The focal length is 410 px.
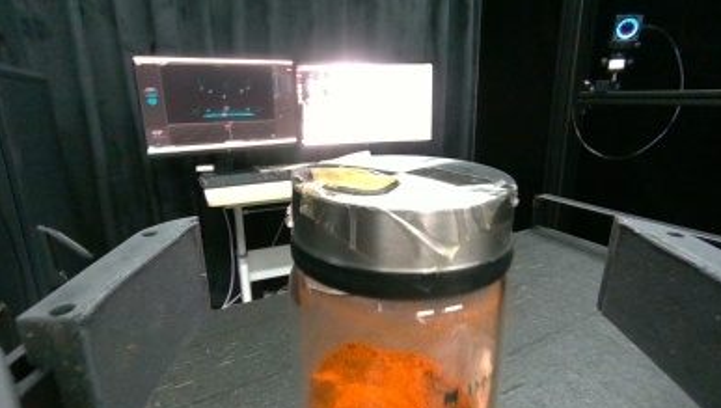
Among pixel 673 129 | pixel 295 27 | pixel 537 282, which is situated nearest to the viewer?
pixel 537 282

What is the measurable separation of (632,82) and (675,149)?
0.891 ft

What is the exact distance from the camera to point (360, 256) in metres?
0.074

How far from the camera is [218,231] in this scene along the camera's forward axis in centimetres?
217.2

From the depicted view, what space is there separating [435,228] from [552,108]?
1.417 m

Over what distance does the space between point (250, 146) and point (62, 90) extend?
89.8cm

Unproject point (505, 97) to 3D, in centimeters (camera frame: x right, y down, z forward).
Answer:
(48.0, -35.1, 133.7)

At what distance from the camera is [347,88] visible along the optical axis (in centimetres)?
209.5

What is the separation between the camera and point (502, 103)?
1343 millimetres

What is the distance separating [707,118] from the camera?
1.015m

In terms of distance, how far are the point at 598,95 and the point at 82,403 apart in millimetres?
1477

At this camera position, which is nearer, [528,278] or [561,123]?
[528,278]

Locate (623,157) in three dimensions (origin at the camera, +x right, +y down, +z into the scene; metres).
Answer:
(0.800, -0.142, 1.224)

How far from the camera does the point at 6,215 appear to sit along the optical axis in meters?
1.229

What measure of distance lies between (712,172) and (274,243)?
1.711 metres

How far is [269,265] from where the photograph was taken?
6.274ft

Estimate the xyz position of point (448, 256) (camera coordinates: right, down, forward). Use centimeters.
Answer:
(1.6, 0.9, 7.2)

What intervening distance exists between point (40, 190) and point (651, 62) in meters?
2.093

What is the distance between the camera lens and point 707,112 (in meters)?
1.014

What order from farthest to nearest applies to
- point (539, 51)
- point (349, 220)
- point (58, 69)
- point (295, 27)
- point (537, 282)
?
point (295, 27) > point (58, 69) > point (539, 51) > point (537, 282) > point (349, 220)

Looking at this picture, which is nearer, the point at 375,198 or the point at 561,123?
the point at 375,198

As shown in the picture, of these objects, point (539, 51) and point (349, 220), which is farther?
point (539, 51)

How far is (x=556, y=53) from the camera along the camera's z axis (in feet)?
4.184
